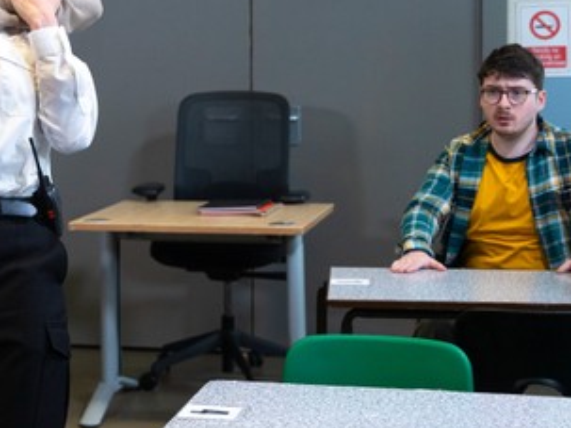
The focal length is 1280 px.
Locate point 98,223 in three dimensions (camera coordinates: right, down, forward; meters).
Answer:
(-0.66, 0.03, 4.53)

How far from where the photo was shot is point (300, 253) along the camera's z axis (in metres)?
4.69

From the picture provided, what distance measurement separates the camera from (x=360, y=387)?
236cm

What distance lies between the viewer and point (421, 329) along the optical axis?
3.68m

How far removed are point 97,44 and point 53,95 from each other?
3.76 m

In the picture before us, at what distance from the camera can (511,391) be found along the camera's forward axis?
9.51ft

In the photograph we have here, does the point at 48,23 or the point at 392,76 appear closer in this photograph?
the point at 48,23

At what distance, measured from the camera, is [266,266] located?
554 centimetres

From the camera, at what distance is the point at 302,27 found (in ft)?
18.4

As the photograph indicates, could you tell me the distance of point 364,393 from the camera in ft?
7.42

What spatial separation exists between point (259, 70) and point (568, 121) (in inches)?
53.1

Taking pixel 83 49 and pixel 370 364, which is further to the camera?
pixel 83 49

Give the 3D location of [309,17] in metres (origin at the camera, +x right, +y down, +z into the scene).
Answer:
(0.11, -0.86, 5.60)

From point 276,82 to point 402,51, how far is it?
0.57 m

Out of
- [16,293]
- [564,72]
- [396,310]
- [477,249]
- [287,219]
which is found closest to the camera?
[16,293]

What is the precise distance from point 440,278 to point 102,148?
267cm

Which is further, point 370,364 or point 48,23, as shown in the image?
point 370,364

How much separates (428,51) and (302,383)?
330 cm

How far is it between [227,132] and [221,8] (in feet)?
2.11

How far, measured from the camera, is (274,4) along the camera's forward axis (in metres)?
5.62

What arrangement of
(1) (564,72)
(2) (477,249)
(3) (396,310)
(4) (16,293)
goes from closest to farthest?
(4) (16,293), (3) (396,310), (2) (477,249), (1) (564,72)

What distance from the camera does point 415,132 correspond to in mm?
5592

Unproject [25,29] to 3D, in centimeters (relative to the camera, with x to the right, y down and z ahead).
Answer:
(-44, -31, 216)
